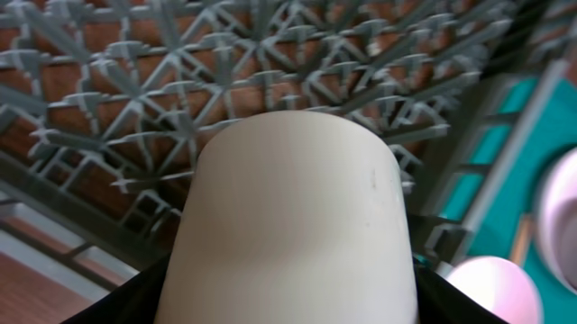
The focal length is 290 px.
The estimated distance from point (520, 139) to the small white cup near (288, 224) is 0.24 m.
Depth-wise, of point (368, 272) and point (520, 139), the nearer is point (368, 272).
The camera sees point (295, 233) at a depth of 0.06 m.
Along the camera's viewing axis, point (220, 262) is 0.06 m out.
Given point (138, 168) and the small white cup near (288, 224), the farther one from the lens is point (138, 168).
Point (220, 262) lies at a distance from point (140, 226) of about 0.22 m.
Seen from the camera, point (41, 278) lies at a depth of 0.24 m.
